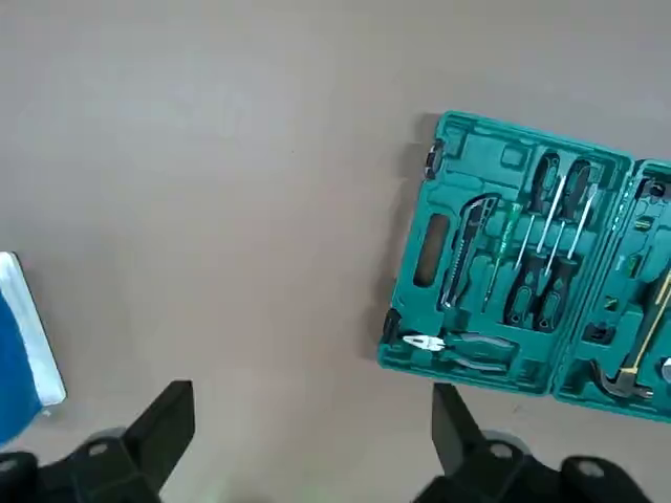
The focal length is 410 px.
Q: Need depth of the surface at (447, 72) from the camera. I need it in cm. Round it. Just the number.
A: 52
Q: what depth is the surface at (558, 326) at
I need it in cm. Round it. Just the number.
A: 56
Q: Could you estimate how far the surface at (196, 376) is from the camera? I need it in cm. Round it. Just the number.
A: 62
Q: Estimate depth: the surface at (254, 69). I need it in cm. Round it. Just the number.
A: 52
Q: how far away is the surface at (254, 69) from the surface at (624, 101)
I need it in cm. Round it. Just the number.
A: 48
